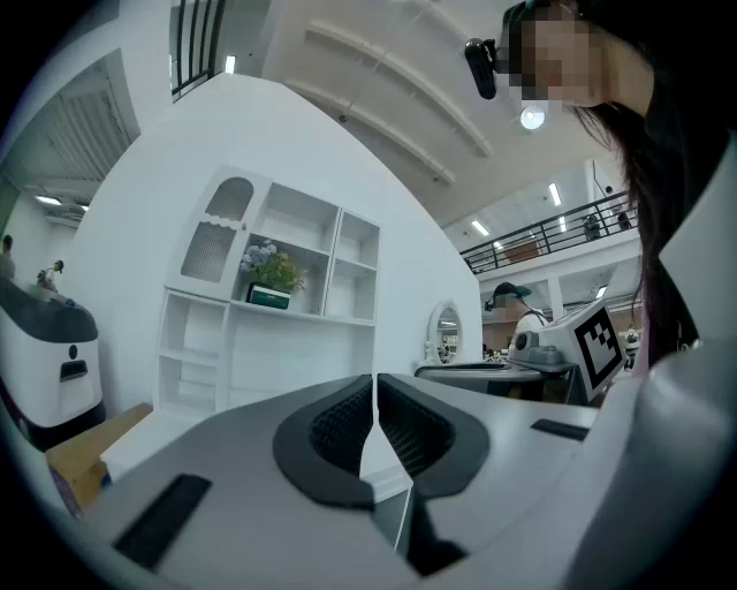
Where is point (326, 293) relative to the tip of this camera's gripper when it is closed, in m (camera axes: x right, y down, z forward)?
(-0.216, -0.051, 0.708)

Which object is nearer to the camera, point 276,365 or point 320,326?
point 276,365

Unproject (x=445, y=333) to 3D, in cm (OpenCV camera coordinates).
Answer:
(72.8, 39.6, 158.4)

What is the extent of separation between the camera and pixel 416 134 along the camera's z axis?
369.2 centimetres

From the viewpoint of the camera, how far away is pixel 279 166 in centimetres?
101.3

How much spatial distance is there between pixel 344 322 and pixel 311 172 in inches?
45.98

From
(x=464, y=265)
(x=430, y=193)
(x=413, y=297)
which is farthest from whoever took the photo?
(x=430, y=193)

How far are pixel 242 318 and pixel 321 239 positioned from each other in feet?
2.226

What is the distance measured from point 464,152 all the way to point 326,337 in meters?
6.157

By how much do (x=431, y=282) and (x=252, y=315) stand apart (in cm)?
147.5

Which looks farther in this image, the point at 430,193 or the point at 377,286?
the point at 430,193

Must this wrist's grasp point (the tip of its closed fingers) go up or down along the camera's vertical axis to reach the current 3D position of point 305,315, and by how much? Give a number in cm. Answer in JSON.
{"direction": "down", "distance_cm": 4.6}

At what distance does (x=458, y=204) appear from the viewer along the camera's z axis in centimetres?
506.5

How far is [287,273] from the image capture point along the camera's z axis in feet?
2.658

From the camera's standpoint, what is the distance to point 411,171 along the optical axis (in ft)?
15.012

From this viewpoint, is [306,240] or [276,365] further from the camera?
[306,240]

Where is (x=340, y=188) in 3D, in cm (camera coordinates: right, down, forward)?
(-23.7, -83.9, 126.5)

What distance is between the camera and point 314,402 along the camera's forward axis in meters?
0.076

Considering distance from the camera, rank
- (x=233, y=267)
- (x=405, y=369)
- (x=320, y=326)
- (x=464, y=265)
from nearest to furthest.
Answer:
(x=233, y=267), (x=320, y=326), (x=405, y=369), (x=464, y=265)

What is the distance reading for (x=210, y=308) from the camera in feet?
2.268

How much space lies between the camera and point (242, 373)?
73.0 centimetres

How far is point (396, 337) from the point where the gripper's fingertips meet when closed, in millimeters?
1224

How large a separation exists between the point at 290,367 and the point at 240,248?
0.655m

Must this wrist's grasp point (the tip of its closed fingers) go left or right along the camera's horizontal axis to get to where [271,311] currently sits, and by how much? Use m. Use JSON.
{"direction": "left", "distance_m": 0.426}

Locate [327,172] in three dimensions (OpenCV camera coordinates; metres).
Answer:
(-0.343, -0.982, 1.231)

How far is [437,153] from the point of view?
4207 mm

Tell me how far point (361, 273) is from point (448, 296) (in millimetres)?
1139
